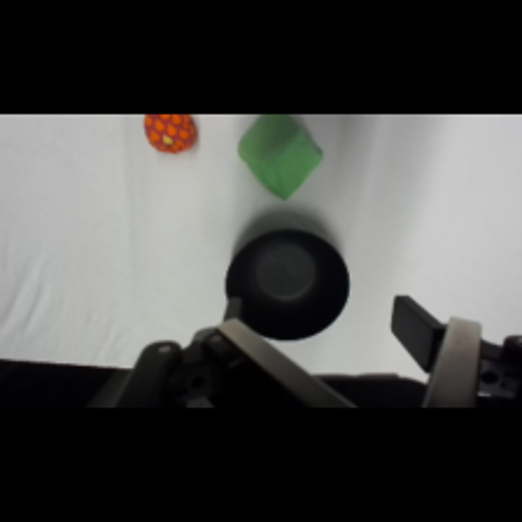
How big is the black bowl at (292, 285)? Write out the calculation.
True span ~ 17.8 cm
Opposite edges: (227, 285), (348, 285)
Span in the image = 348 - 227 = 121 px
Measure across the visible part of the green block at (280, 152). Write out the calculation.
True span ~ 8.0 cm
Opposite edges: (256, 177), (302, 130)
Span in the image = sqrt((302 - 256)**2 + (177 - 130)**2) = 66 px
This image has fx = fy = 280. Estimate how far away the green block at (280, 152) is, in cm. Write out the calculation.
Distance = focal length * true span / span in the image = 280 * 8.0 / 66 = 33.9 cm
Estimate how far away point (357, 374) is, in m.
0.53
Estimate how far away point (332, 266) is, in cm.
42.1
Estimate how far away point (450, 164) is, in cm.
40.0
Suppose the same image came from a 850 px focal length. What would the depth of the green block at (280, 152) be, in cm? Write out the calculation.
Distance = focal length * true span / span in the image = 850 * 8.0 / 66 = 103.0 cm
